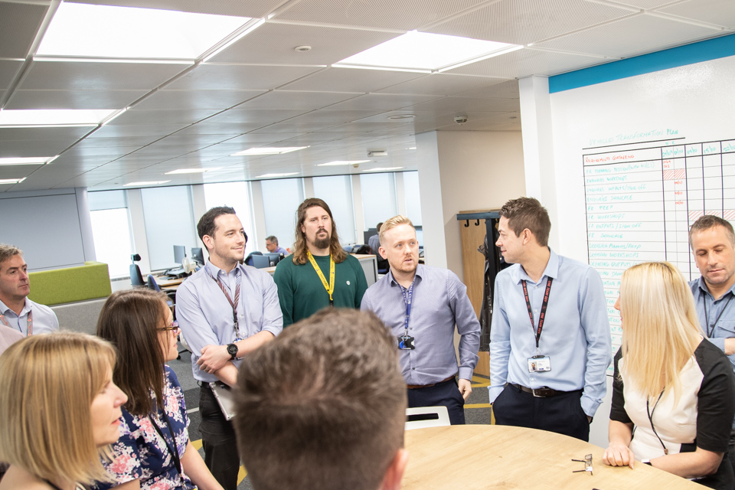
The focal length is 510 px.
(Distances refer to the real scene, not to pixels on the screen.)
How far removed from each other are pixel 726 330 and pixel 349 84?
2.40 m

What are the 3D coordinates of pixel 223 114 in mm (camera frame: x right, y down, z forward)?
(-1051, -950, 3742)

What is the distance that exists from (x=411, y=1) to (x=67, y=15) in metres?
1.28

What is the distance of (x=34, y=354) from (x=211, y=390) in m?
1.37

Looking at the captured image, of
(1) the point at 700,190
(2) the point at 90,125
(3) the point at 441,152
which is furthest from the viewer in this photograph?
(3) the point at 441,152

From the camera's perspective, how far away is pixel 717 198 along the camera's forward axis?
9.30 ft

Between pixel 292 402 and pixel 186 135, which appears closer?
pixel 292 402

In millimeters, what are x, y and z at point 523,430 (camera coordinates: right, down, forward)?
(613, 731, 2023)

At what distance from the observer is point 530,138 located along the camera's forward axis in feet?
11.6

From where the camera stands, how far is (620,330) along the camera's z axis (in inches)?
132

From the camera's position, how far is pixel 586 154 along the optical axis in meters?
3.42

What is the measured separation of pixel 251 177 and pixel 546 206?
8.83 meters

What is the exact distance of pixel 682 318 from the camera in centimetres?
180

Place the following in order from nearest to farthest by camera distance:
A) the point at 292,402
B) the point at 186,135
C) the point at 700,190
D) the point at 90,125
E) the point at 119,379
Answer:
1. the point at 292,402
2. the point at 119,379
3. the point at 700,190
4. the point at 90,125
5. the point at 186,135

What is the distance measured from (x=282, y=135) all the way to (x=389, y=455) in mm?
4985

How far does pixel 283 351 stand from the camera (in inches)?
23.8

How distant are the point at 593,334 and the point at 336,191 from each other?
12.7 m

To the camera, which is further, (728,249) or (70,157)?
(70,157)

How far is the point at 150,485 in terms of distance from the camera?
1.73 m

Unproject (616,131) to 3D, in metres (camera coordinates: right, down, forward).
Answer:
(1.57, -0.72, 3.25)

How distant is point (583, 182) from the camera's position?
346cm

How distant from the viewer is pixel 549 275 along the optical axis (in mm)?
2410

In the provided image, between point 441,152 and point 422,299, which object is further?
point 441,152
